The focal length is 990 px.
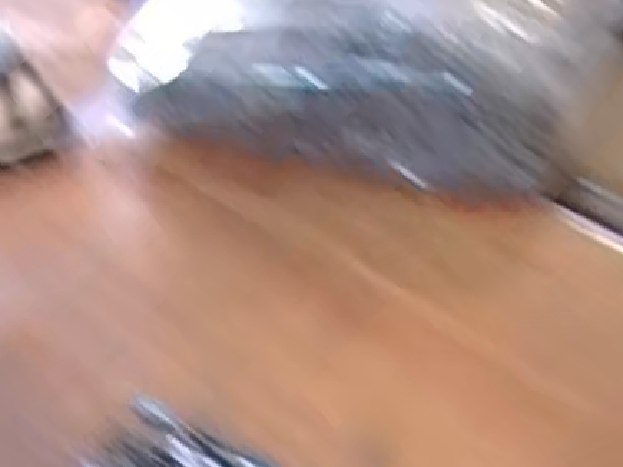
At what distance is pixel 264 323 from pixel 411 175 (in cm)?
11.2

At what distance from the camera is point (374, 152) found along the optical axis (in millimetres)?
463

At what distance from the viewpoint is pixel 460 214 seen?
46.7 centimetres

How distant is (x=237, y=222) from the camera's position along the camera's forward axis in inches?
17.59

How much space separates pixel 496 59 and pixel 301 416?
0.589ft

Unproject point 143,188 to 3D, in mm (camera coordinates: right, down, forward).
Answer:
(-79, -22, 464)

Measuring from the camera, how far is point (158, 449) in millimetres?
341

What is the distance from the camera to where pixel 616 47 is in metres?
0.531

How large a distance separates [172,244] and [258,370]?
0.256 feet

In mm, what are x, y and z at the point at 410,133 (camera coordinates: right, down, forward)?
(43, -44, 457)

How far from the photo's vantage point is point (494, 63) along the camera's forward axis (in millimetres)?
446

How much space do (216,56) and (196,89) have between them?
18mm

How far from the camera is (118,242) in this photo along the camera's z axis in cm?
43.9

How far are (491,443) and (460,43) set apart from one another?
6.73 inches

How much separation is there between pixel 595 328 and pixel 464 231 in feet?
0.241

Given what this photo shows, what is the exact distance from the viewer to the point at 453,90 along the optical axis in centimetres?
44.7

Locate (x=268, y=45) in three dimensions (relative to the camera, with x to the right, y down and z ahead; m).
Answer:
(-0.020, -0.086, 0.458)

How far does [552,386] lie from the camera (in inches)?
15.55
